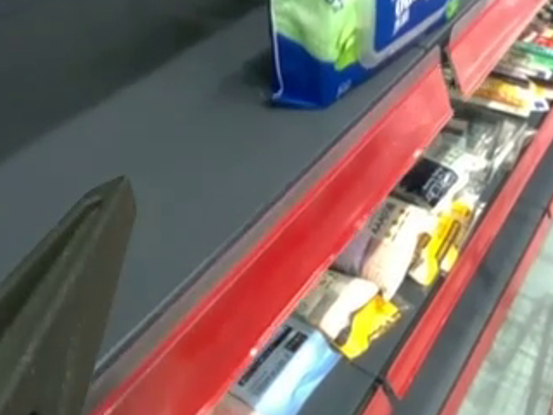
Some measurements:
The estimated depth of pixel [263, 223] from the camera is 0.259 m.
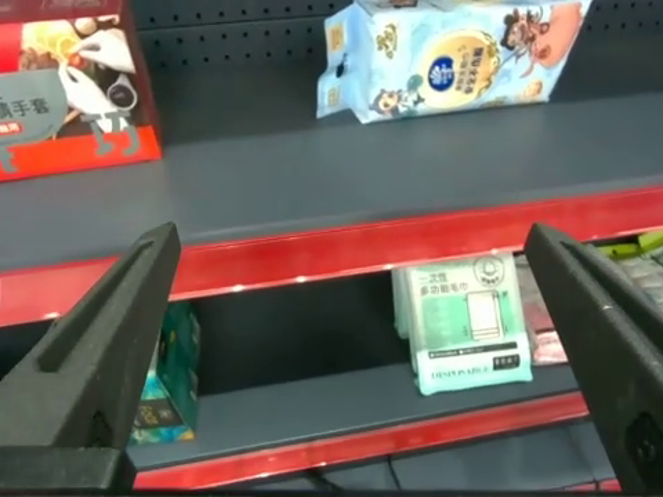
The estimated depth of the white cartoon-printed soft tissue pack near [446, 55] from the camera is 0.411 m.
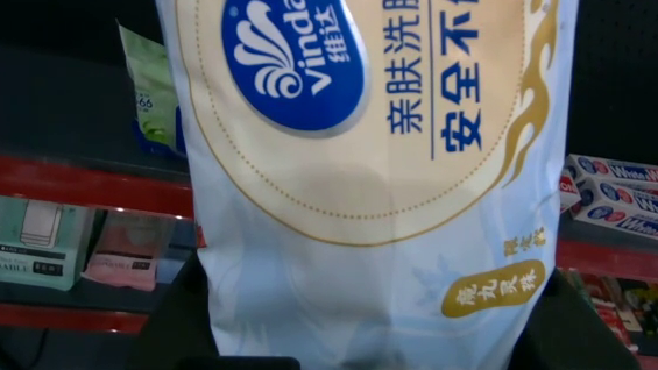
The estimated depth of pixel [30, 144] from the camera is 0.322 m.
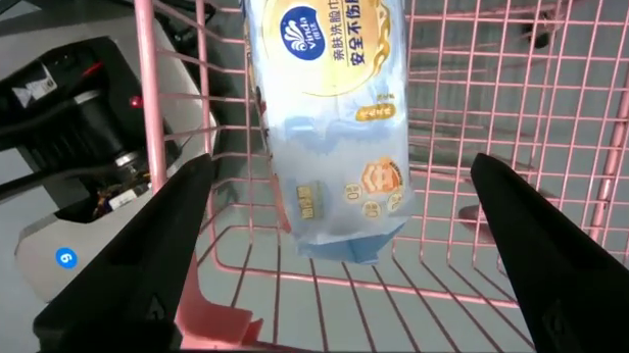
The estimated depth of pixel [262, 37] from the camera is 0.160 m.
